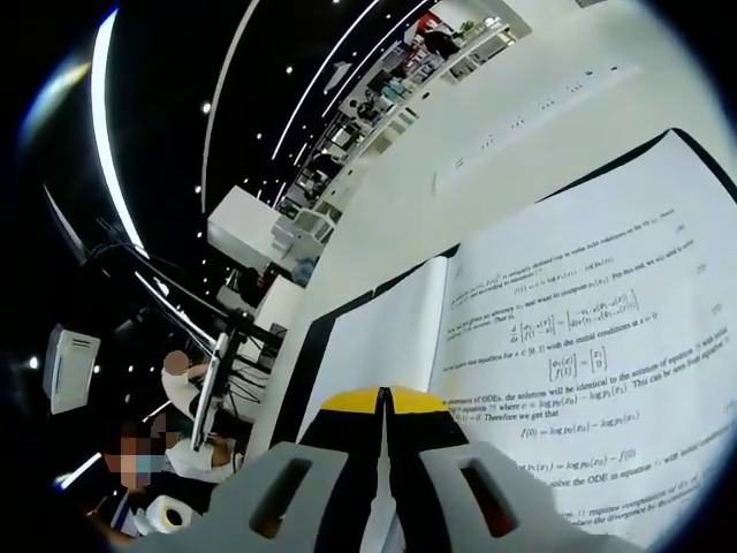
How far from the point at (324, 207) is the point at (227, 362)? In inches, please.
About 113.6 inches.
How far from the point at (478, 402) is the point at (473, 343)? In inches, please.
About 1.1 inches.
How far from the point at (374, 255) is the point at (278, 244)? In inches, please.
About 156.9 inches.
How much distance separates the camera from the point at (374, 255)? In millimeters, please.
About 313 millimeters.
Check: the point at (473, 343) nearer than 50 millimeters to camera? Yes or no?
No.
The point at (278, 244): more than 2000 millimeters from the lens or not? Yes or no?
Yes.
